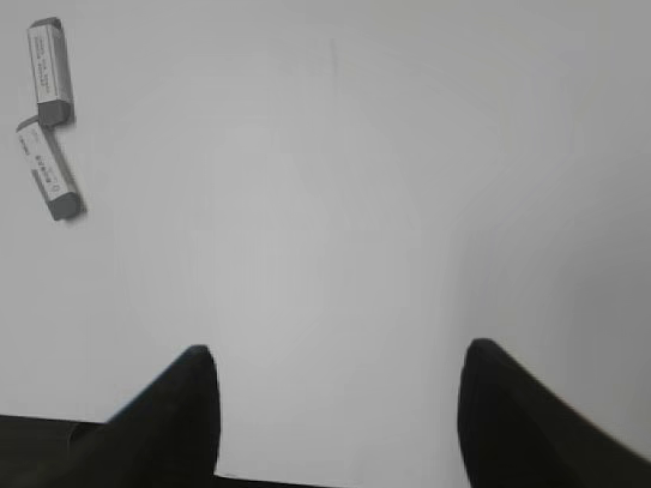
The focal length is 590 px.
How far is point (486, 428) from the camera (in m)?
0.104
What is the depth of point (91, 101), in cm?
33.5
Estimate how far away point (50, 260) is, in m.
0.338
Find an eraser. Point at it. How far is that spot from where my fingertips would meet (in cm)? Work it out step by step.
Where the fingertips would meet: pixel (340, 389), depth ≈ 12.1 cm
Eraser: pixel (49, 170), depth ≈ 32.8 cm
Forward = object depth − fingertip depth = 32.8 − 12.1 = 20.7 cm
Right of the fingertips ≈ -16.3 cm
Down from the fingertips ≈ -7.8 cm
Distance = √(forward² + right² + down²) = √(20.7² + (-16.3)² + (-7.8)²) = 27.5 cm
